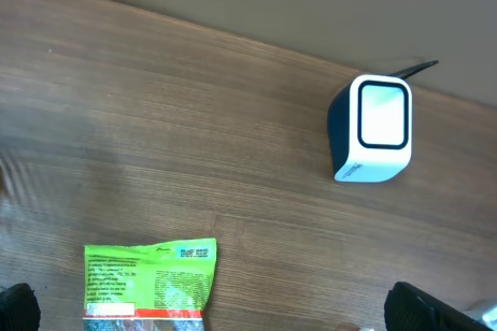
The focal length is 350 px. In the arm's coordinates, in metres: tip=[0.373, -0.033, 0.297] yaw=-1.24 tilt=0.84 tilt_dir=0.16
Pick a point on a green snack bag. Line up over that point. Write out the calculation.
Green snack bag: at (151, 298)
Spot straight below the gripper: (158, 310)
Error right in the picture ≈ -0.008 m
Error up in the picture ≈ 0.012 m
Picture right, in the arm's axes = (cos(yaw), sin(yaw)) = (cos(-1.24), sin(-1.24)) = (0.325, -0.946)
Picture up, in the arm's axes = (-sin(yaw), cos(yaw)) = (0.946, 0.325)
Move = error right × picture right + error up × picture up = -0.008 × (0.325, -0.946) + 0.012 × (0.946, 0.325) = (0.009, 0.011) m
New position = tip + move = (0.373, -0.033) + (0.009, 0.011) = (0.382, -0.022) m
Distance to move = √(0.009² + 0.011²) = 0.014 m
Lined up to begin with (within 0.02 m)? 0.014 < 0.02, so yes
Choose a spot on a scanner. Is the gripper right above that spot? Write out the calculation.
Scanner: at (373, 127)
Spot straight below the gripper: (158, 310)
Error right in the picture ≈ 0.247 m
Error up in the picture ≈ 0.213 m
Picture right, in the arm's axes = (cos(yaw), sin(yaw)) = (cos(-1.24), sin(-1.24)) = (0.325, -0.946)
Picture up, in the arm's axes = (-sin(yaw), cos(yaw)) = (0.946, 0.325)
Move = error right × picture right + error up × picture up = 0.247 × (0.325, -0.946) + 0.213 × (0.946, 0.325) = (0.282, -0.164) m
New position = tip + move = (0.373, -0.033) + (0.282, -0.164) = (0.655, -0.197) m
Distance to move = √(0.282² + (-0.164)²) = 0.326 m
Lined up (within 0.02 m)? 0.326 ≥ 0.02, so no
